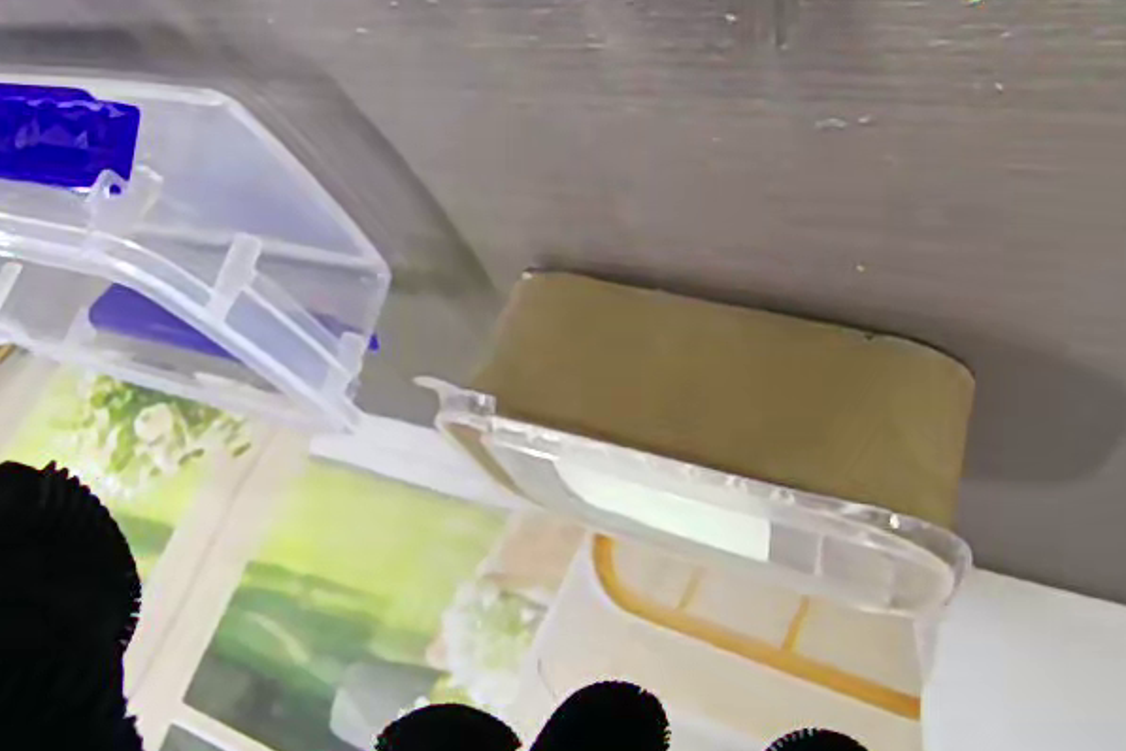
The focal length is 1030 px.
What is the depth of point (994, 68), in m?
0.184
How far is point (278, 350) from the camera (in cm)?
32.8
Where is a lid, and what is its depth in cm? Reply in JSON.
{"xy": [849, 553], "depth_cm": 29.6}
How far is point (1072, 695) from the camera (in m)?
0.404
